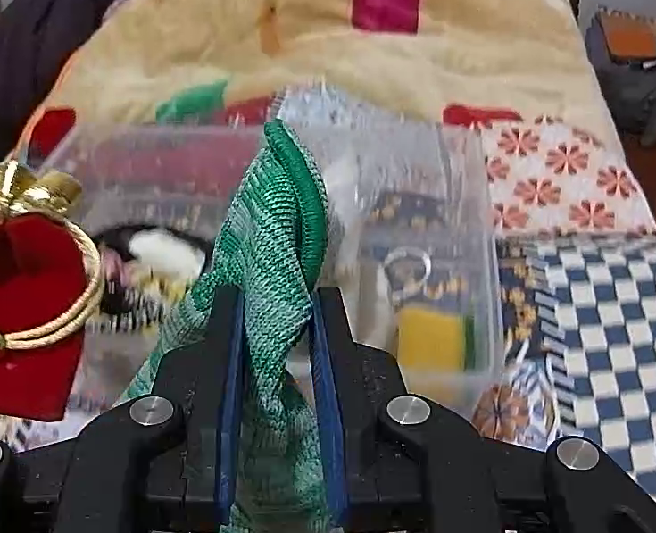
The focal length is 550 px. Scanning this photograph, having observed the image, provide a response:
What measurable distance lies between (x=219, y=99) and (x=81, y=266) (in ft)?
1.374

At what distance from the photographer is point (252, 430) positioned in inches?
4.26

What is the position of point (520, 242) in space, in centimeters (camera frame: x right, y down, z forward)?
(12.5, -1.2, 34.5)

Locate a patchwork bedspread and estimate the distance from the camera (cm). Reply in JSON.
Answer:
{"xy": [643, 337], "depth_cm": 27.6}

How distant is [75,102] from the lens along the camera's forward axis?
2.129ft

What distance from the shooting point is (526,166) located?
468mm

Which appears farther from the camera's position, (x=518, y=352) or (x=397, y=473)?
(x=518, y=352)

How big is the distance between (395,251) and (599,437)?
16.1cm

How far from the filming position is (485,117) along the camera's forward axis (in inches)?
20.70

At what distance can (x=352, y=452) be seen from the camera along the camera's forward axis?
0.258ft

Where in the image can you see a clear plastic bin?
(455, 223)

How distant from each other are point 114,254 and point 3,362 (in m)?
0.164

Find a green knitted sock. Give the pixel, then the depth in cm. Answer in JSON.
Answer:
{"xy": [278, 337], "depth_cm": 10.8}

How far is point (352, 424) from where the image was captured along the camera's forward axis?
0.272 ft

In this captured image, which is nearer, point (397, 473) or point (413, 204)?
point (397, 473)

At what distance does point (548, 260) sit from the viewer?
0.324 metres

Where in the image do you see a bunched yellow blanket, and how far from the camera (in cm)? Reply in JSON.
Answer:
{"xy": [374, 27], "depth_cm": 62.1}

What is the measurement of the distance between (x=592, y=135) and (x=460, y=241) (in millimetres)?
256

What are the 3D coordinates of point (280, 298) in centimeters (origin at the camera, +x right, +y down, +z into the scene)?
(-0.9, 0.7, 11.1)

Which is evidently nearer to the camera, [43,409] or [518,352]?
[43,409]

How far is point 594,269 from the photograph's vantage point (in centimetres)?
31.3
